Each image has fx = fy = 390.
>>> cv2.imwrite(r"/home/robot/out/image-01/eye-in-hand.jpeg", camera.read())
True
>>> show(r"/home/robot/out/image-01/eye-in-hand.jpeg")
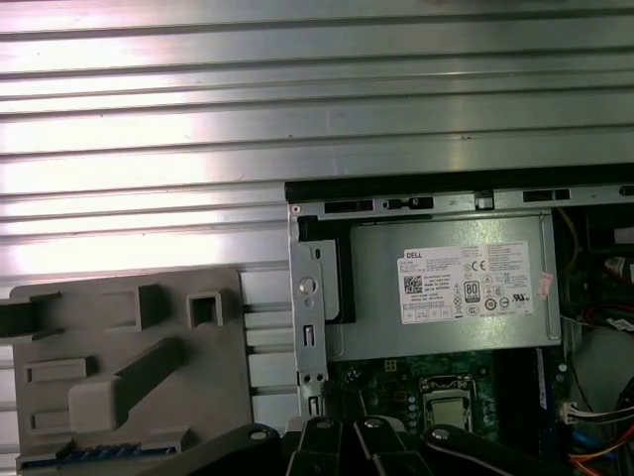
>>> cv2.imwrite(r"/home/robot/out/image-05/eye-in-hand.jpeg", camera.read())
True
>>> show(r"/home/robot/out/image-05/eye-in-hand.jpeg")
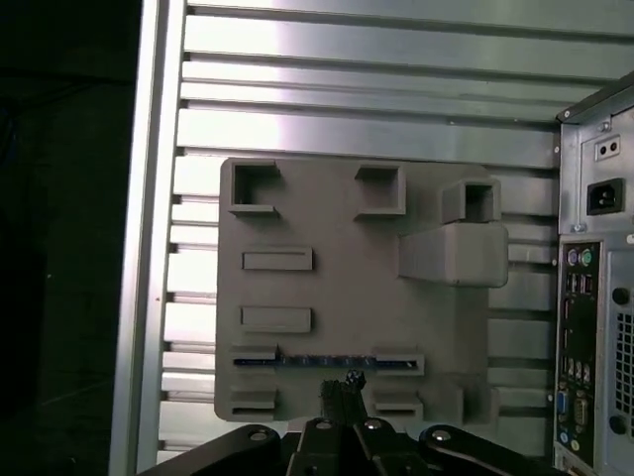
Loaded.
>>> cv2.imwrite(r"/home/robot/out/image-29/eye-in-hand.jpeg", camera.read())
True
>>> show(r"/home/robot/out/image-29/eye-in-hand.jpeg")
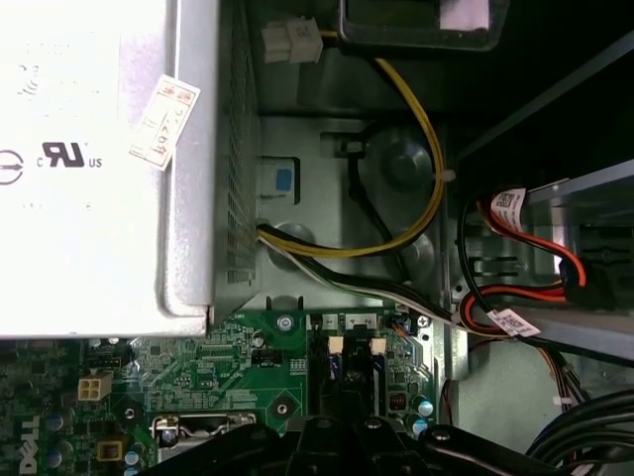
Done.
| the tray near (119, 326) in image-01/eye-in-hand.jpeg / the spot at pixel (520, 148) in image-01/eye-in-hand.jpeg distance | 42.1 cm. |
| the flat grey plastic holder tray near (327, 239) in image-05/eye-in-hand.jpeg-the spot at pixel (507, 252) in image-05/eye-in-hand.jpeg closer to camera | The spot at pixel (507, 252) in image-05/eye-in-hand.jpeg. |
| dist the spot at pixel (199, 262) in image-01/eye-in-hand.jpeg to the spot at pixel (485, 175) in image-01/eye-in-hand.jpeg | 27.0 cm. |
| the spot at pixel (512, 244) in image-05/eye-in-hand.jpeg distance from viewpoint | 32.4 cm. |
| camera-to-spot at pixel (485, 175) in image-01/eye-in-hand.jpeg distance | 21.6 cm. |
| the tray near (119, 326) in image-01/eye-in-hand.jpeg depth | 35.3 cm. |
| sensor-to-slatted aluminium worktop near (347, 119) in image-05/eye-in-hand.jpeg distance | 32.3 cm. |
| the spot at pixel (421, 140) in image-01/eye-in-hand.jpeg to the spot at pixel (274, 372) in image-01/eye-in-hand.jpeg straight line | 26.8 cm. |
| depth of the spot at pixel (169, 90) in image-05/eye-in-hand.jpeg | 32.2 cm. |
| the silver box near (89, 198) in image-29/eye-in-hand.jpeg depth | 6.2 cm. |
